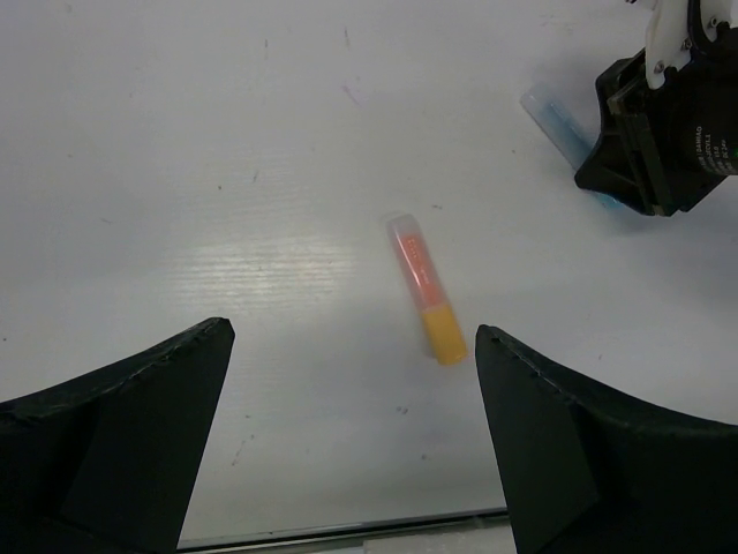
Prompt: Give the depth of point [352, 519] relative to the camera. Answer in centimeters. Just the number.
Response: 34.5

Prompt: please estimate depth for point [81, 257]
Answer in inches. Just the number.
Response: 13.4

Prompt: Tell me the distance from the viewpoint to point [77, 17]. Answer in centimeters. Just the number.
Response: 34.8

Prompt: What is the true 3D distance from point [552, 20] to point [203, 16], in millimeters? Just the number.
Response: 282

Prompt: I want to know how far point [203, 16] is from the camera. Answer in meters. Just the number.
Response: 0.353

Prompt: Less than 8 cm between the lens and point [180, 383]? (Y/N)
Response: N

